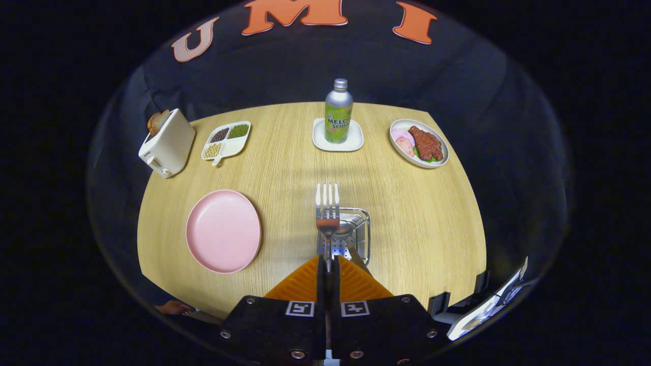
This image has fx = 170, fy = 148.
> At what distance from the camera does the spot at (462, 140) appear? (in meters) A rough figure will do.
0.61 m
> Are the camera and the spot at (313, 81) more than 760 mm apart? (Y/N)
N
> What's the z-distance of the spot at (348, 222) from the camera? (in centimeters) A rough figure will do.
31 cm
